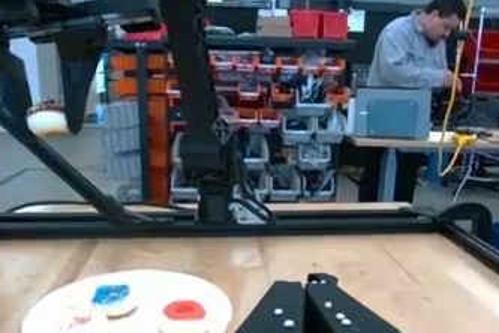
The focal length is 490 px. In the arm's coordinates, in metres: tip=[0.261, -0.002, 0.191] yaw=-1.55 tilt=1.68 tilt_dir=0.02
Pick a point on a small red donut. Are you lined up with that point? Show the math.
Small red donut: pixel (183, 311)
Where the gripper would land if lowered vertically: below the picture
Gap right in the picture ≈ -0.076 m
Gap up in the picture ≈ 0.328 m
Picture right, in the arm's axes = (cos(yaw), sin(yaw)) = (cos(-1.55), sin(-1.55)) = (0.021, -1.000)
Picture up, in the arm's axes = (-sin(yaw), cos(yaw)) = (1.000, 0.021)
Move = gap right × picture right + gap up × picture up = -0.076 × (0.021, -1.000) + 0.328 × (1.000, 0.021) = (0.326, 0.083) m
Goal = tip + move = (0.261, -0.002) + (0.326, 0.083) = (0.587, 0.081) m
Distance to move = √(0.326² + 0.083²) = 0.336 m
Lined up (within 0.02 m)? 0.336 ≥ 0.02, so no
